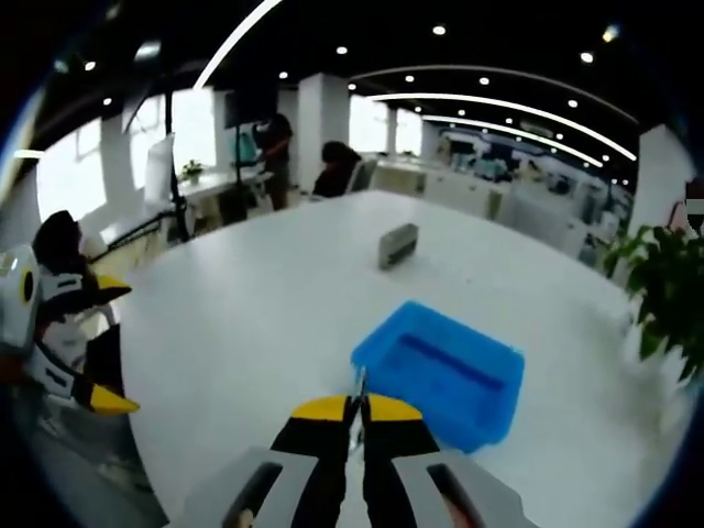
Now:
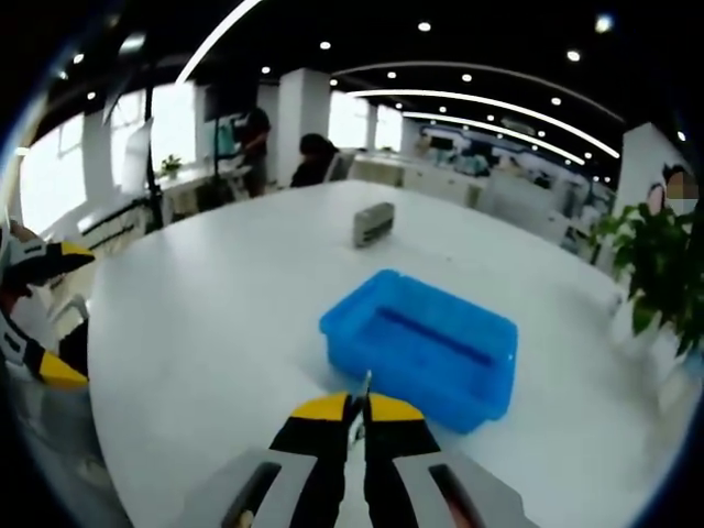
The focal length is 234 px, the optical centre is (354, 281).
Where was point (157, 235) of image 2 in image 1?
[184, 250]
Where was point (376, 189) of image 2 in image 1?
[398, 201]
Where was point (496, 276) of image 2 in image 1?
[513, 298]
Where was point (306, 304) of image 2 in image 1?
[335, 329]
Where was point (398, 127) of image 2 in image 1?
[418, 130]
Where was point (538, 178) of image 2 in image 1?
[558, 182]
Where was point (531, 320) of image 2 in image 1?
[543, 344]
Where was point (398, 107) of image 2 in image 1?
[417, 110]
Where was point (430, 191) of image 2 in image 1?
[451, 198]
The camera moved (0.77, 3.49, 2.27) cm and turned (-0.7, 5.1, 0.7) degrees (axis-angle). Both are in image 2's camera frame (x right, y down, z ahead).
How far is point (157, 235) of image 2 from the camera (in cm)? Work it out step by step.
Same point in image 1: (184, 250)
Lens distortion: too large to triangulate
Estimated depth ≈ 46.3 cm
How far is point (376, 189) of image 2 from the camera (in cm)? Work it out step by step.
Same point in image 1: (398, 201)
Lens distortion: small
Without the rotation = (398, 201) rotated by (0.7, -5.1, -0.7) degrees = (376, 198)
Parallax in y = 198 - 189 = 9 px, too small to triangulate
Estimated depth ≈ 93.4 cm
